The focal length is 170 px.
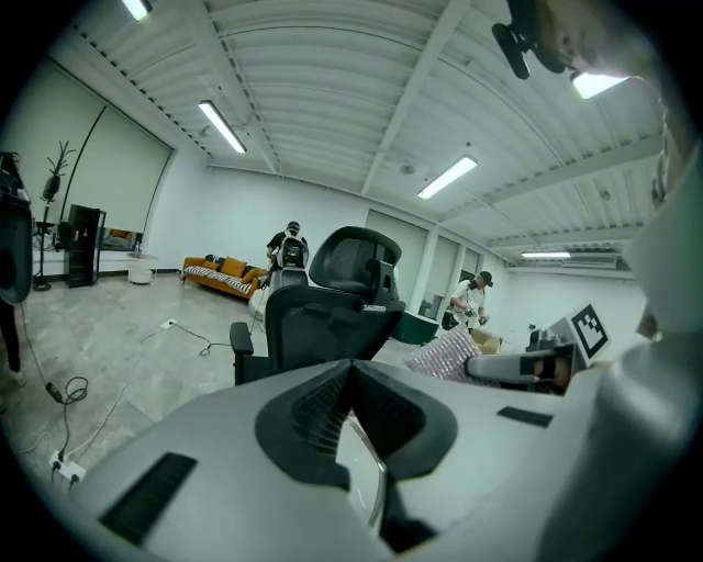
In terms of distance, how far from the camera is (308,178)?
311.4cm

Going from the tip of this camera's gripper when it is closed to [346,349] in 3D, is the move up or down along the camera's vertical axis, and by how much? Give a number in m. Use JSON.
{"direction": "down", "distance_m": 0.206}

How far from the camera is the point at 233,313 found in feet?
7.069

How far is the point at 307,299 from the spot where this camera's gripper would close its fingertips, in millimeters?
282

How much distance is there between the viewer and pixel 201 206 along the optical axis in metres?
2.862

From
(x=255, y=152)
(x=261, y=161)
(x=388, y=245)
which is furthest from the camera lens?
(x=261, y=161)

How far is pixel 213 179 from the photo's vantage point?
2875mm

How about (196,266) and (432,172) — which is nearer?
(432,172)

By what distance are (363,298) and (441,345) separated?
0.263 m

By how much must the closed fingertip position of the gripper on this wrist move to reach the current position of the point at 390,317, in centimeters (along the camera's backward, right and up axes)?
(-50.8, 14.5, -9.6)

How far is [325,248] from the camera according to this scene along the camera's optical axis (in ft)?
1.430

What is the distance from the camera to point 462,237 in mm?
3733

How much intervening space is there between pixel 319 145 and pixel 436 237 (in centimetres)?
318.7

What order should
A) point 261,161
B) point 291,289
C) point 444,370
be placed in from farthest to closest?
1. point 261,161
2. point 291,289
3. point 444,370

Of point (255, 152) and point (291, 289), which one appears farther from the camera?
point (255, 152)

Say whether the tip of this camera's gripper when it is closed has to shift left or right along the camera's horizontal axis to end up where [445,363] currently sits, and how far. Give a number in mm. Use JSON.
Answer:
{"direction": "right", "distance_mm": 105}

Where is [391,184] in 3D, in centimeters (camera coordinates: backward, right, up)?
(-287.2, 78.0, 179.4)

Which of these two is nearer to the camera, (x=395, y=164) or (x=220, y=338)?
(x=220, y=338)

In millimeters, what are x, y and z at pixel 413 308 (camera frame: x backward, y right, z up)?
(-3745, 1483, -714)

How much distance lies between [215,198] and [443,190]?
471.2 cm

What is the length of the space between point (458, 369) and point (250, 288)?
3069 millimetres

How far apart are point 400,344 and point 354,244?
116.66 inches

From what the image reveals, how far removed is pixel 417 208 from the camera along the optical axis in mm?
3407

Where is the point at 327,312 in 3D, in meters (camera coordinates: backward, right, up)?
(-0.418, -0.058, -0.086)

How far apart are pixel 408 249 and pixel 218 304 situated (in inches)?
155.24

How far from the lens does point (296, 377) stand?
81mm

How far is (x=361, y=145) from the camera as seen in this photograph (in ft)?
6.666
